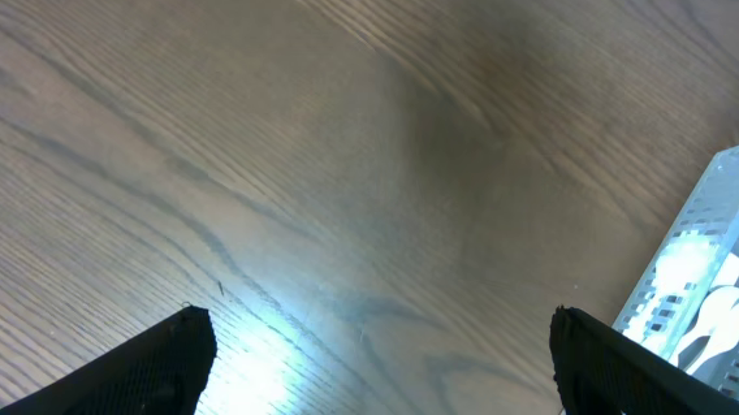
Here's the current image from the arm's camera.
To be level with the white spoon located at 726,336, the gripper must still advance 8.2 inches.
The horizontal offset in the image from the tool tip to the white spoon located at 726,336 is 12.5 inches right.
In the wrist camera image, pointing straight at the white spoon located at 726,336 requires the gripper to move down.
